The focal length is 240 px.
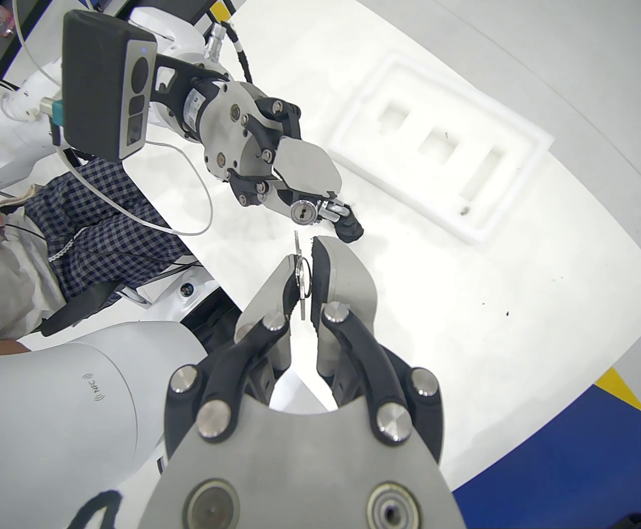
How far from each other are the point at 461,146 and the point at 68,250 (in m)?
0.959

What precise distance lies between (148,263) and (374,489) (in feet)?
2.497

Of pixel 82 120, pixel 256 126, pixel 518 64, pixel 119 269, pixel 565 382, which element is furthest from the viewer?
pixel 518 64

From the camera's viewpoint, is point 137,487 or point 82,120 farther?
point 137,487

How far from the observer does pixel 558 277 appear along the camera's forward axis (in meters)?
0.380

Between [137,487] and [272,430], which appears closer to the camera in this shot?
[272,430]

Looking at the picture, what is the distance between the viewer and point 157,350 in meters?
0.392

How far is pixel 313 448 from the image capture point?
0.178ft

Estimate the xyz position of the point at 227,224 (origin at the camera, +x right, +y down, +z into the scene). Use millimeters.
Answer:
(-180, -61, 497)

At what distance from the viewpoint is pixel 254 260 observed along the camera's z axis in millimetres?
485

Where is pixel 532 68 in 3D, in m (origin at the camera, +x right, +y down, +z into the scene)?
(0.980, -0.830, 0.950)

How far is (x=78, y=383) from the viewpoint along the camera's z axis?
26.9cm

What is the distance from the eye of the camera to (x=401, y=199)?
0.424 meters

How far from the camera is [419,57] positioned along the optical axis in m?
0.416

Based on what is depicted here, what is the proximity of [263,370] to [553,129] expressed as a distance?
1.471 metres

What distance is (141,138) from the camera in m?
0.149

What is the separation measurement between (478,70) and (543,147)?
991mm
